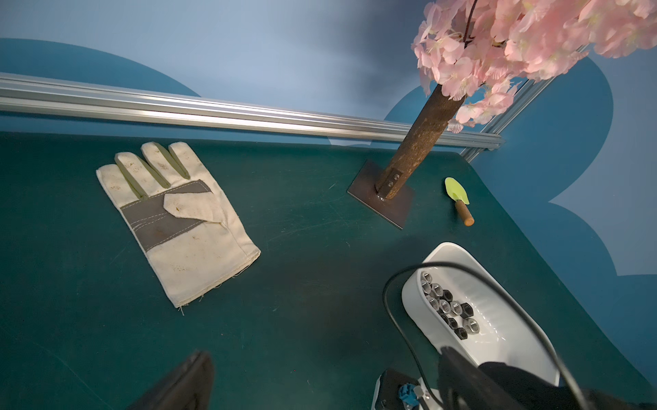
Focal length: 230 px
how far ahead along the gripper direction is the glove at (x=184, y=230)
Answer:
22.2 cm
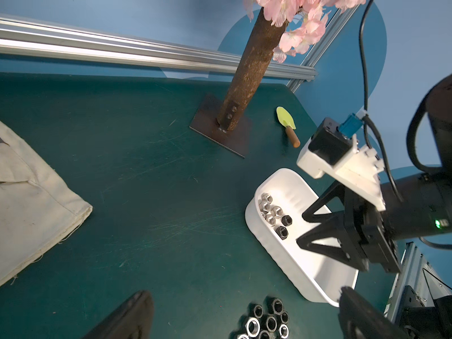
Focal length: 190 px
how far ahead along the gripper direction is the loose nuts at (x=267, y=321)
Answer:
10.8 cm
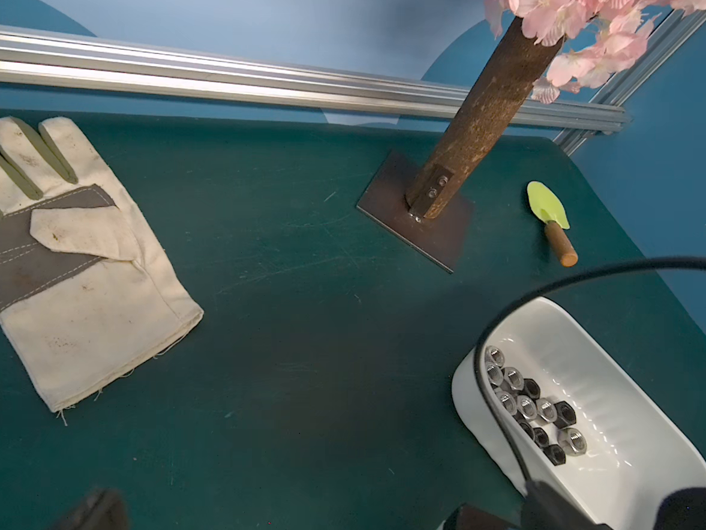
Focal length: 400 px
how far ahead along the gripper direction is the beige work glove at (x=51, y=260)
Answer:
22.5 cm
